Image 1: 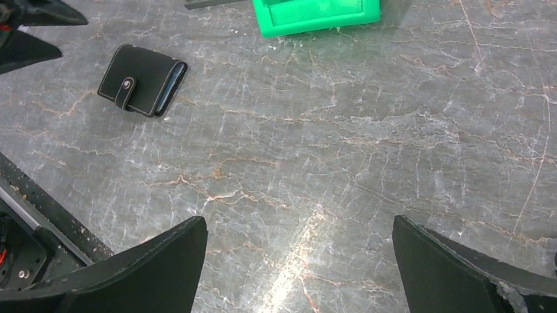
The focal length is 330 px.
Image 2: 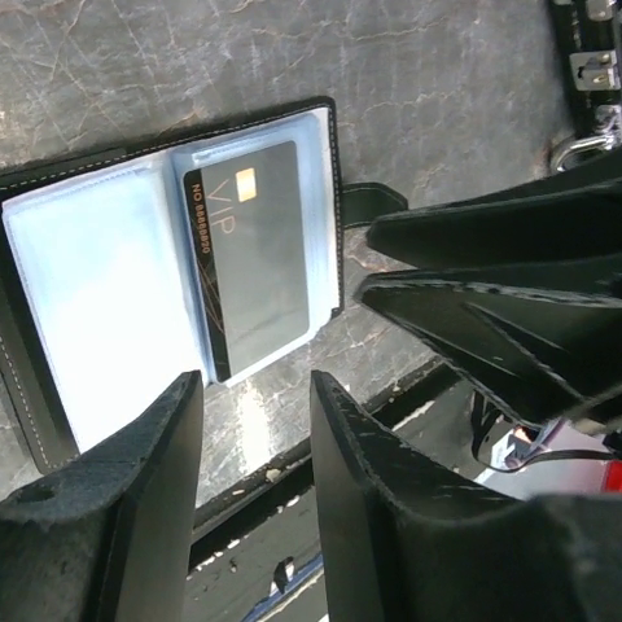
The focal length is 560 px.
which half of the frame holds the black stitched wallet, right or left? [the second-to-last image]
left
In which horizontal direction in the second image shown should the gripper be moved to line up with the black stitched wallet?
left
